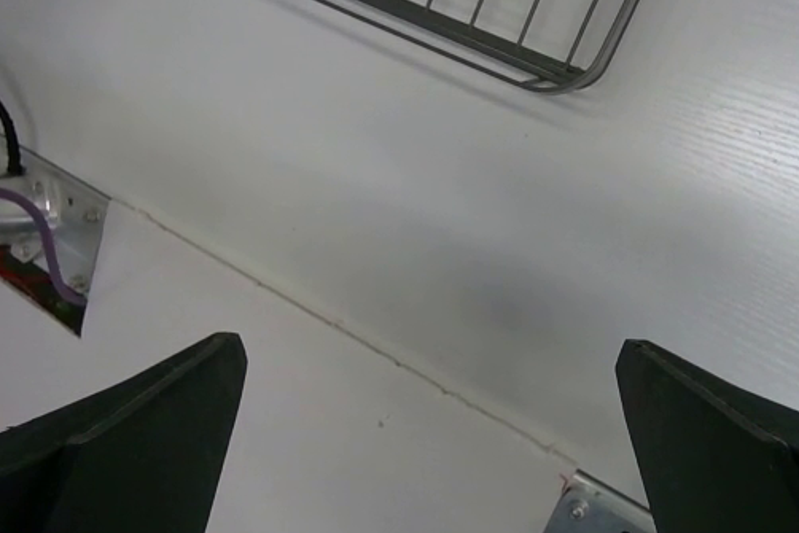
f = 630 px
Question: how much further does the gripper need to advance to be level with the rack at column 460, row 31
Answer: About 256 mm along the axis.

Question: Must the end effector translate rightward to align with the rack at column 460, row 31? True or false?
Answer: True.

